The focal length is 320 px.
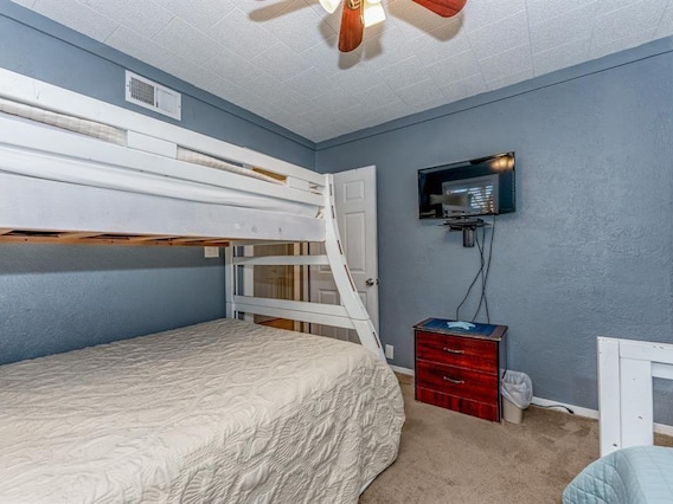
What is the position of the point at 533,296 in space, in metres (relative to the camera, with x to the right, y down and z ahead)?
(1.49, 0.33, 2.39)

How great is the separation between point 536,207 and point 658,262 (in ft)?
2.52

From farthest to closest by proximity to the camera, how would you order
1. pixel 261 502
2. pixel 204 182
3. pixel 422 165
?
pixel 422 165 → pixel 204 182 → pixel 261 502

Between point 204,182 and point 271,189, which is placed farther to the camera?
point 271,189

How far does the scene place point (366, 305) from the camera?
313 centimetres

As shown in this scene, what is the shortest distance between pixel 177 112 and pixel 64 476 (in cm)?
231

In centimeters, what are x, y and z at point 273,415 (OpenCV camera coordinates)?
(-22, 56, 110)

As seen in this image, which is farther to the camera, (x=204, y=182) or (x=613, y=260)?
(x=613, y=260)

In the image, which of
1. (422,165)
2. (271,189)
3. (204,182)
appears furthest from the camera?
(422,165)

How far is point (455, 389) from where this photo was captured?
2.27m

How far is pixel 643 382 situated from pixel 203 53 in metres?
2.70

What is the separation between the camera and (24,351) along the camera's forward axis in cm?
173

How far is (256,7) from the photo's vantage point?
5.46 ft

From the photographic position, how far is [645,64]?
79.6 inches

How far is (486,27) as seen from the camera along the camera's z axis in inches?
72.3

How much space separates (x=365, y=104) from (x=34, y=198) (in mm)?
2431

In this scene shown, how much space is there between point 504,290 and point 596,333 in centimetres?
62

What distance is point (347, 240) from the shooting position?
3267 millimetres

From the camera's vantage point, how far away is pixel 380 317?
10.3ft

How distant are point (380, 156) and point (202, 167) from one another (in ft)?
7.32

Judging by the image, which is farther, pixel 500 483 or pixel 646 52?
pixel 646 52

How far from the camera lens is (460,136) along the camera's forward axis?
2.73 m

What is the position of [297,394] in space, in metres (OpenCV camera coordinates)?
(-0.15, 0.54, 1.22)
